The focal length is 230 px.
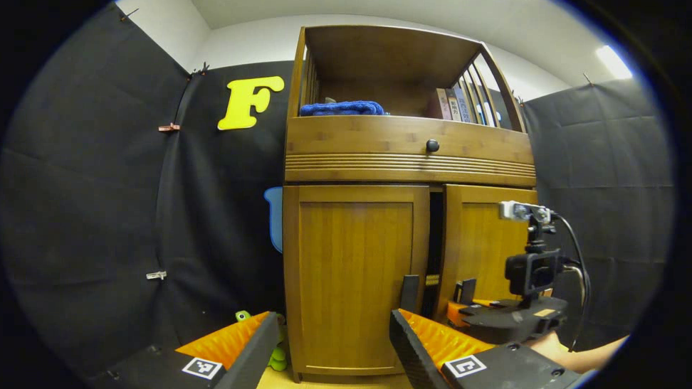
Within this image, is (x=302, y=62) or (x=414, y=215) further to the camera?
(x=302, y=62)

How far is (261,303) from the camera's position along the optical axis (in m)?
0.809

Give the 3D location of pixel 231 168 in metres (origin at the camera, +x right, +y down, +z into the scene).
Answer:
(-0.468, -0.126, 0.845)

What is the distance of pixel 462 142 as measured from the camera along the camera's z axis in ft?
1.370

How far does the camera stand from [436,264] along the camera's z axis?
0.409 meters

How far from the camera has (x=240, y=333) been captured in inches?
3.80

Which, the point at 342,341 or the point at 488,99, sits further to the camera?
the point at 488,99

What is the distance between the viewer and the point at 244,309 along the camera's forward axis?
80.2 centimetres

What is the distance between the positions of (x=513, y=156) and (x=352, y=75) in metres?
0.695

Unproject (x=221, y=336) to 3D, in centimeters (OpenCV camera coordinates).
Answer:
(-6.8, 8.8, 8.8)

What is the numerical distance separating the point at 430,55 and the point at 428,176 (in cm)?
57.8

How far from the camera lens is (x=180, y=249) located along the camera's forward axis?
2.481ft

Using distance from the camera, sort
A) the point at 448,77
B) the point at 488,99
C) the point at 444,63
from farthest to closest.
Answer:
the point at 448,77, the point at 444,63, the point at 488,99

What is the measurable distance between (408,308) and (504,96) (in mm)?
642

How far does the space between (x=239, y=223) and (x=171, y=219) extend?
0.324m

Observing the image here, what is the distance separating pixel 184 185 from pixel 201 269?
0.419 meters

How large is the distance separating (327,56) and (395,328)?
2.864 feet

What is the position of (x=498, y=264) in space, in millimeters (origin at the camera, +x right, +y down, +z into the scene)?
(333, 163, 388)

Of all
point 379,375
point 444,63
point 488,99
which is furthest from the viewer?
point 444,63

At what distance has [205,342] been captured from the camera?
77 mm

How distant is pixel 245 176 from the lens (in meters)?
0.849

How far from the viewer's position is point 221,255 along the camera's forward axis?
0.809 m

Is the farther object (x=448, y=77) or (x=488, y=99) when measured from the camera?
(x=448, y=77)
